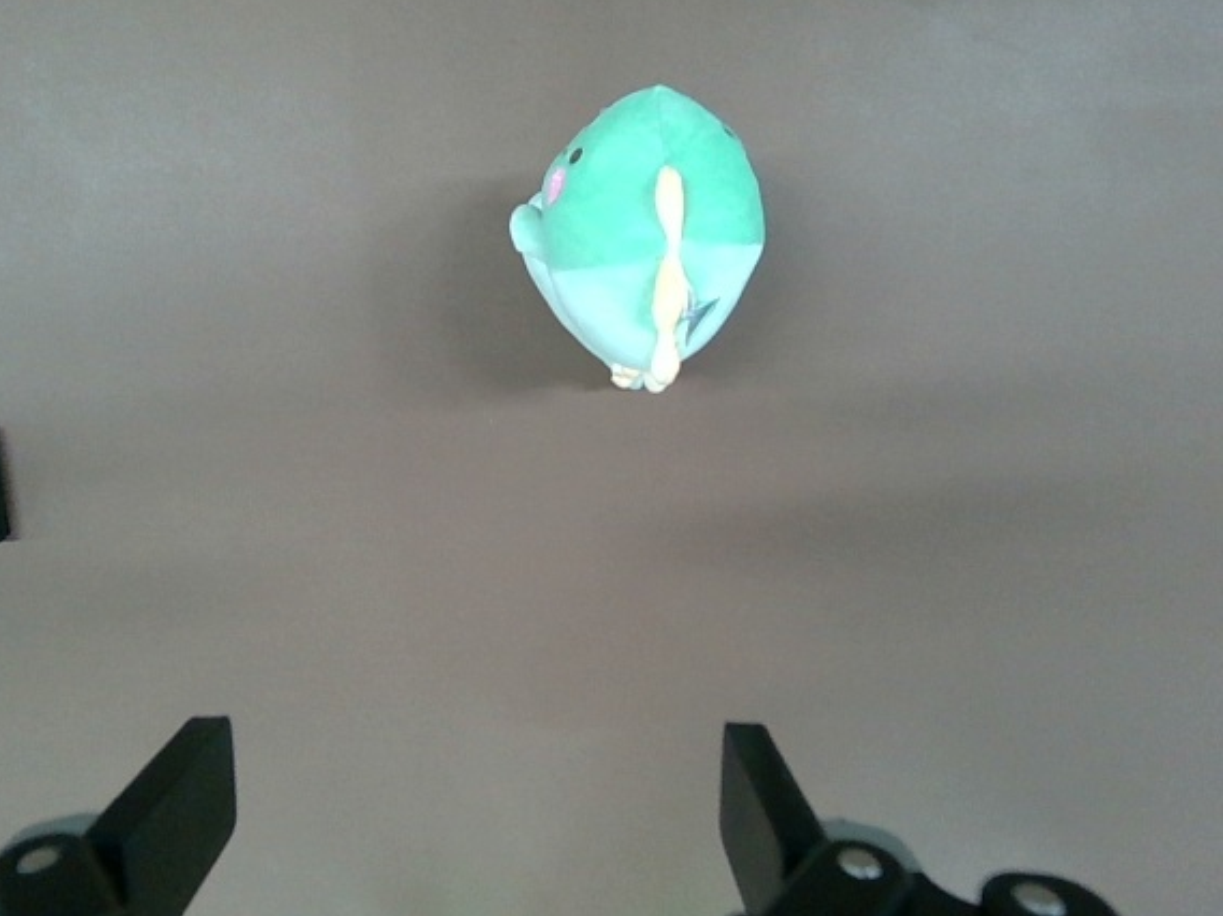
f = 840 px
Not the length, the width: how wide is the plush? 4.6 inches.
